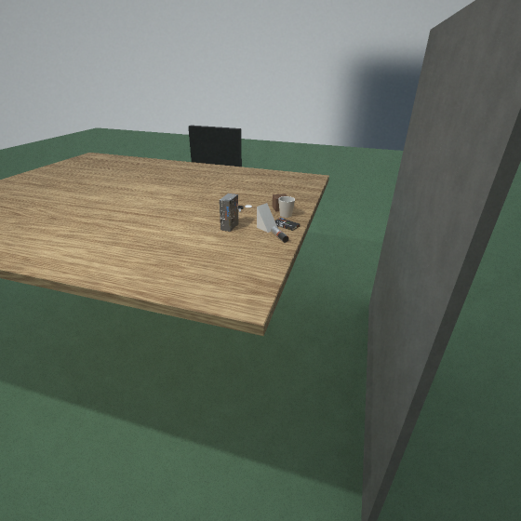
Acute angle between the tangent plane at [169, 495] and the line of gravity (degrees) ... 90
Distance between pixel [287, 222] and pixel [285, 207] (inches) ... 2.6
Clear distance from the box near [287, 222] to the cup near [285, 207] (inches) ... 1.0
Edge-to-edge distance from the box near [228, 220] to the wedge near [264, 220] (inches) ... 2.4
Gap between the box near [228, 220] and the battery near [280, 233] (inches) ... 4.5
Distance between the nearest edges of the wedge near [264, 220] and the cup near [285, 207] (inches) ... 2.7
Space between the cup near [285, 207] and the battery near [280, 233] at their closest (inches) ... 4.5
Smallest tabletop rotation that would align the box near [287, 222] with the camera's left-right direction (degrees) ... 39
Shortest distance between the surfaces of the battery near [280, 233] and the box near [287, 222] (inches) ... 1.4
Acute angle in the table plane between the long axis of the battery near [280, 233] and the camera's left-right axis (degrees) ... 64
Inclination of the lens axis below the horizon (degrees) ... 30
